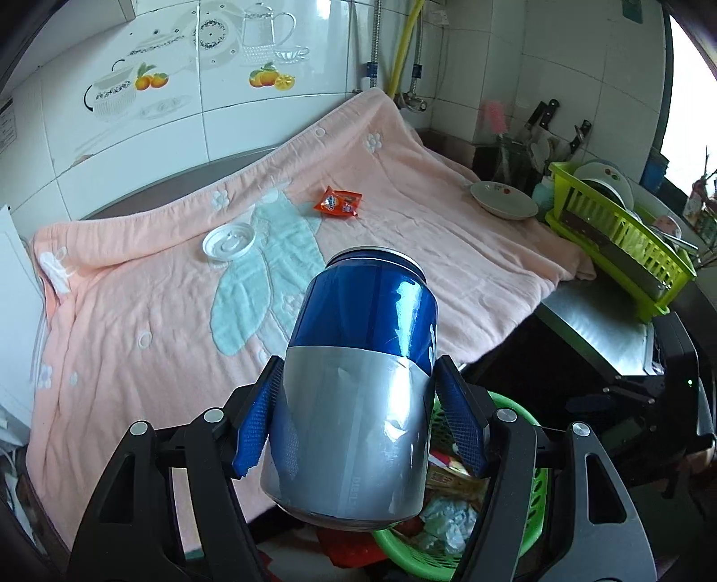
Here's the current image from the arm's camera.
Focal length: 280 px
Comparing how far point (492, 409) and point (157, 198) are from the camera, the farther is point (157, 198).
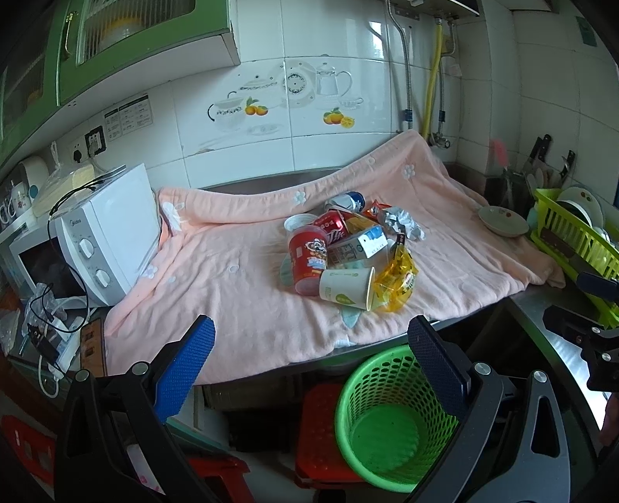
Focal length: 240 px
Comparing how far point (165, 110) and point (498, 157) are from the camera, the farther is point (498, 157).
